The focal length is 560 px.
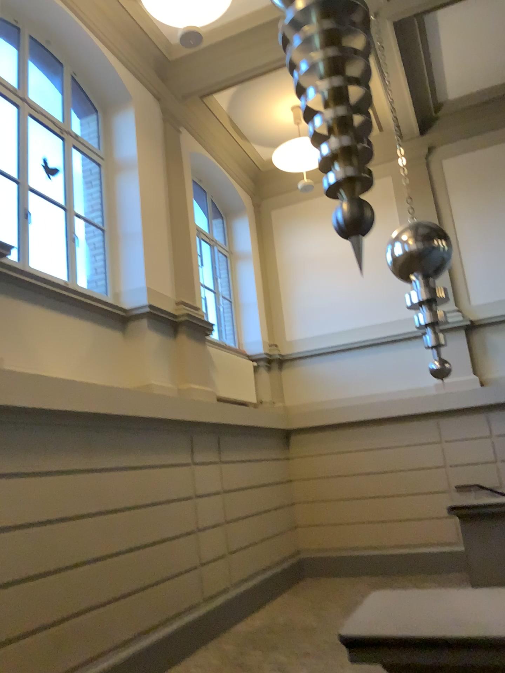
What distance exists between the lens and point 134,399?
4516mm

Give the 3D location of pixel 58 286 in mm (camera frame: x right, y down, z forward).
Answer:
(-1589, -351, 4605)

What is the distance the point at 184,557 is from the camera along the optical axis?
4871mm

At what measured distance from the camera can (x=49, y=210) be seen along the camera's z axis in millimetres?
4930

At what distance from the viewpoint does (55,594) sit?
11.4 feet

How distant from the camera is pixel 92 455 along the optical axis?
404cm

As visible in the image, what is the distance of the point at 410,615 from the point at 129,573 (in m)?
3.16

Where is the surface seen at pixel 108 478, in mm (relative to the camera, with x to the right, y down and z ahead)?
(-1064, 1107, 4156)

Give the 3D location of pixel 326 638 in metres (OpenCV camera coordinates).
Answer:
(0.59, 2.44, 4.41)

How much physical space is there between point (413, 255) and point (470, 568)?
2.67 m

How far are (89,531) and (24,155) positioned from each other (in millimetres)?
3027

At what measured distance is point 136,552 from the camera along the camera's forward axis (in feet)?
14.1

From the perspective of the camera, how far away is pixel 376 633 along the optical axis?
150 centimetres

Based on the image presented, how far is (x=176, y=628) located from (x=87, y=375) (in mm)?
2213

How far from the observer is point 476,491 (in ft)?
15.3

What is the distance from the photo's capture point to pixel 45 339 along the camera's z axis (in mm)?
4426
